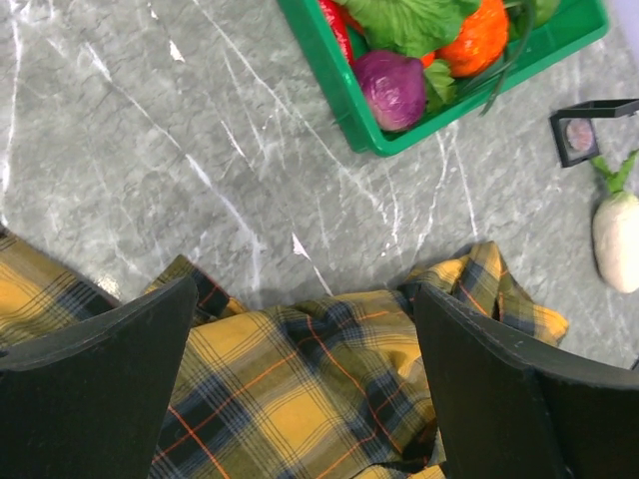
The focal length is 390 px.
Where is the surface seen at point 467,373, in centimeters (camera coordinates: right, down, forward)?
(3.7, 3.2, 9.6)

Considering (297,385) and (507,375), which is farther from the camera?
(297,385)

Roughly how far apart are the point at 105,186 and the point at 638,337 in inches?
27.54

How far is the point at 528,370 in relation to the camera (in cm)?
6.9

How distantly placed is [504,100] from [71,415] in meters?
0.523

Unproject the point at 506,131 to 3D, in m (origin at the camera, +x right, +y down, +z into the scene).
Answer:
(0.228, -0.134, 0.469)

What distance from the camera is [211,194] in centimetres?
33.3

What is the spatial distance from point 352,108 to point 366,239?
12.7cm

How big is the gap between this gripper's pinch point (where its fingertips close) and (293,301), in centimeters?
21.2

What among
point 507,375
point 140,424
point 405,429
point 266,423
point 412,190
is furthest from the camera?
point 412,190

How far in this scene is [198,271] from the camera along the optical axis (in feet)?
1.057

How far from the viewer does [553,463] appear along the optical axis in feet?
0.212

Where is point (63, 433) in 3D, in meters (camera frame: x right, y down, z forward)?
(-0.049, 0.037, 0.074)

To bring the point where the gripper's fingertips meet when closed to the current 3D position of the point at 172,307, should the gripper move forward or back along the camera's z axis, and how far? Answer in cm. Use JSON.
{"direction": "back", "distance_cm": 2.3}

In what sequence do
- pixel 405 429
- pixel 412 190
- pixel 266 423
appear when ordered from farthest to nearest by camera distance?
pixel 412 190, pixel 405 429, pixel 266 423

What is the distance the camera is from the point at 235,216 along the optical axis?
0.340 m

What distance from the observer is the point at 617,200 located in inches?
19.58

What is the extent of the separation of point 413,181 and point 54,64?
1.088 feet

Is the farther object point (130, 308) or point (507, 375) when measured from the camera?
point (130, 308)

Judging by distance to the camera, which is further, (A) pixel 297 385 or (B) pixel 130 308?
(A) pixel 297 385

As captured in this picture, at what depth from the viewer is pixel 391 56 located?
338 millimetres

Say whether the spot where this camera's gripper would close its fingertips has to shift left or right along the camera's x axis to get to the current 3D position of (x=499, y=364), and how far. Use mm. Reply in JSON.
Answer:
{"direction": "right", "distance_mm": 43}

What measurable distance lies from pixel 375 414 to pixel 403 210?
201 millimetres

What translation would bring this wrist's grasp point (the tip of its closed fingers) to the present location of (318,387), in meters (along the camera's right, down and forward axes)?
(0.006, 0.101, 0.168)

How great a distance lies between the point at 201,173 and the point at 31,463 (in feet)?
0.926

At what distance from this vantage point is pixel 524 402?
6.9 centimetres

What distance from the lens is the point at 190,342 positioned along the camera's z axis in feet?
0.923
